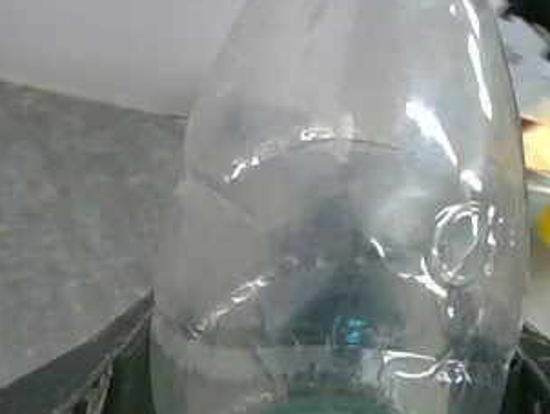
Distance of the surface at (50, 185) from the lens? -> around 67.8 cm
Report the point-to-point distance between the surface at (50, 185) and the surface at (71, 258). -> around 8.5 cm
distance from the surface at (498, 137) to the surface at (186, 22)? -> around 72.8 cm
